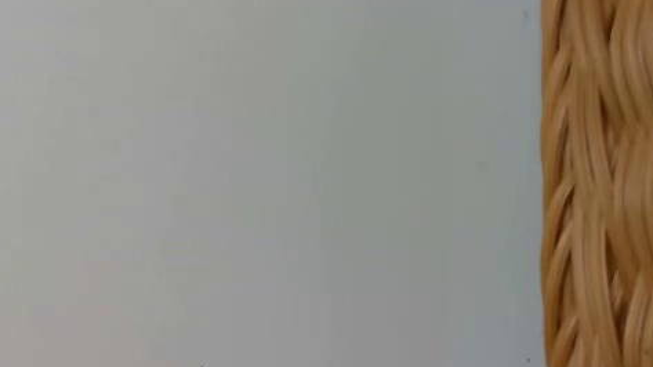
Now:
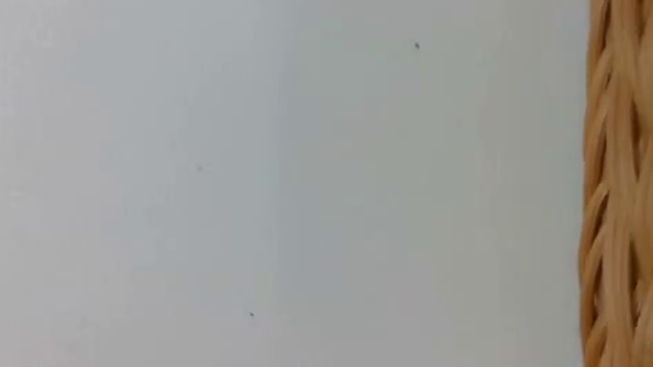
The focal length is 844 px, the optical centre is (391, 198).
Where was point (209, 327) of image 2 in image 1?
out of view
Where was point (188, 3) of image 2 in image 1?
out of view
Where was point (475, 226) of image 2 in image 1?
[113, 62]
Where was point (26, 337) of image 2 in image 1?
out of view
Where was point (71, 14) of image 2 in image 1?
out of view
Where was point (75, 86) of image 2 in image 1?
out of view
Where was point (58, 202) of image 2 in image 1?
out of view
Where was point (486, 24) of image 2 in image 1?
out of view
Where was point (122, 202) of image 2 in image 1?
out of view
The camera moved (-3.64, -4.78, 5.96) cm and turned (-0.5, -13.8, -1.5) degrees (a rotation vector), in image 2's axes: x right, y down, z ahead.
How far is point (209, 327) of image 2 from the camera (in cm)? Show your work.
In image 1: out of view, so can't triangulate
Estimated depth: about 17.4 cm
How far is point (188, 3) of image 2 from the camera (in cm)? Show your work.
In image 1: out of view, so can't triangulate
Estimated depth: about 17.9 cm
